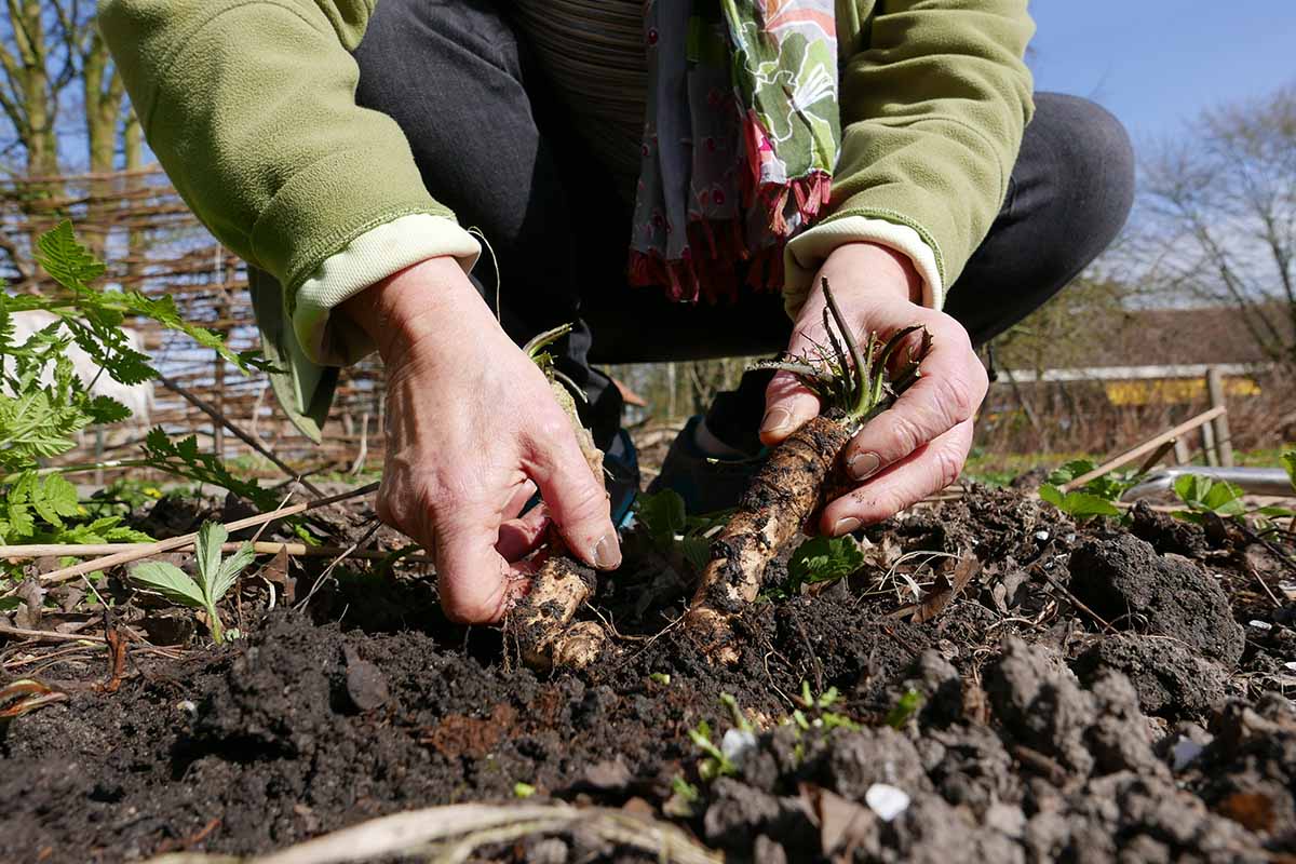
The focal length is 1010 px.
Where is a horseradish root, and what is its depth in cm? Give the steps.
Location: (798, 469)
Opposite edges: (700, 640), (905, 329)
Span in the image = sqrt((905 - 700)^2 + (640 - 329)^2) = 372 px
Real span ≈ 17.1 cm
Depth = focal length * real span / span in the image = 1010 * 17.1 / 372 = 46.4 cm
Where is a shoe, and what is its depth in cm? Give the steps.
Location: (704, 474)
Opposite edges: (661, 463), (750, 483)
Span in the image = sqrt((750 - 661)^2 + (483 - 463)^2) = 91 px
Real span ≈ 7.4 cm
Depth = focal length * real span / span in the image = 1010 * 7.4 / 91 = 82.1 cm
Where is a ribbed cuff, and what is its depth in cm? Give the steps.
Location: (363, 274)
Opposite edges: (298, 338), (453, 219)
Span in the image = sqrt((453 - 298)^2 + (338 - 219)^2) = 195 px
Real span ≈ 8.9 cm
Depth = focal length * real span / span in the image = 1010 * 8.9 / 195 = 46.1 cm
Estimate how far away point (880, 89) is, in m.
0.676
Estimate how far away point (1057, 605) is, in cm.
48.6
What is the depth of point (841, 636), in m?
0.401
